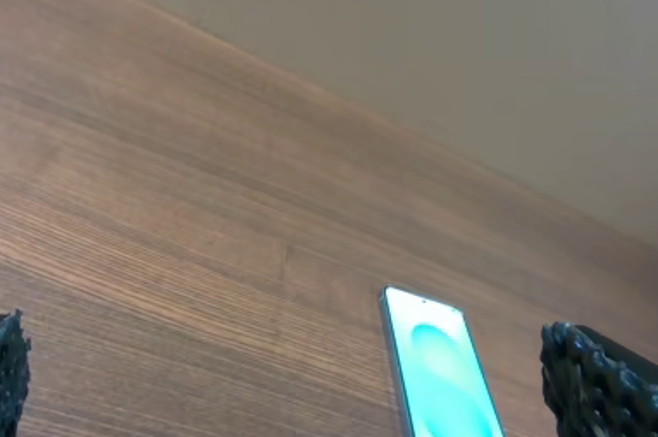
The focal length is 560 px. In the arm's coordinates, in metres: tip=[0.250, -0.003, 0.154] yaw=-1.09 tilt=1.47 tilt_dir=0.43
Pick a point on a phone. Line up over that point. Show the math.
Phone: pixel (446, 406)
Going straight down, the gripper lands: below the image
Offset right in the image ≈ 0.184 m
Offset up in the image ≈ 0.138 m
Image right, in the arm's axes = (cos(yaw), sin(yaw)) = (cos(-1.09), sin(-1.09)) = (0.462, -0.887)
Image up, in the arm's axes = (-sin(yaw), cos(yaw)) = (0.887, 0.462)
Move = offset right * image right + offset up * image up = 0.184 * (0.462, -0.887) + 0.138 * (0.887, 0.462) = (0.207, -0.099) m
Goal = tip + move = (0.250, -0.003) + (0.207, -0.099) = (0.457, -0.102) m
Distance to move = sqrt(0.207^2 + (-0.099)^2) = 0.229 m
Lined up already (within 0.02 m)? 0.229 >= 0.02, so no
